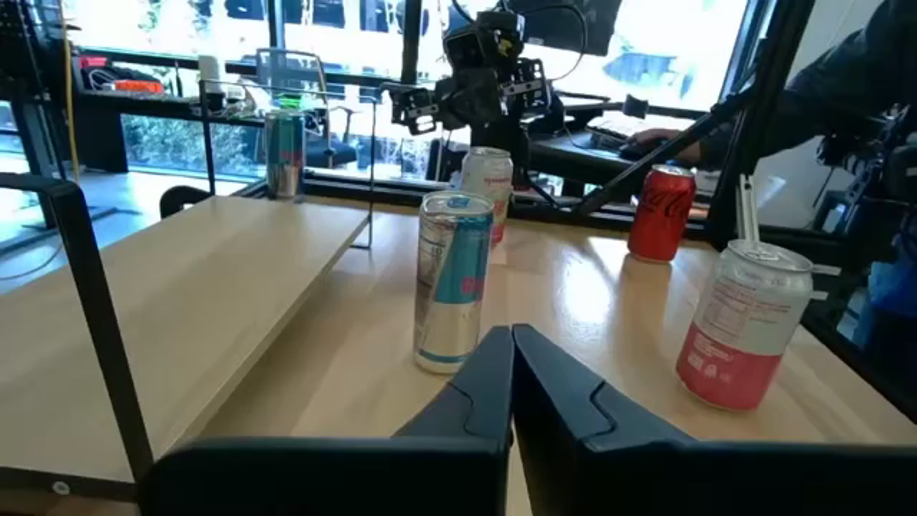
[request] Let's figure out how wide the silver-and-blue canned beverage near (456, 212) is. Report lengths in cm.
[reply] About 5 cm.
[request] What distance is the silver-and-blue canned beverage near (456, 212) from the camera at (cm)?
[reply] About 31 cm.
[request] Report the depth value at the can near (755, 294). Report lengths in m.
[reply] About 0.32 m.
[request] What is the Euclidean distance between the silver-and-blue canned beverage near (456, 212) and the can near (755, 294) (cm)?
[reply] About 21 cm.
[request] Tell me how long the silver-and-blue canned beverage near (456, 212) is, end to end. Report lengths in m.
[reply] About 0.14 m.
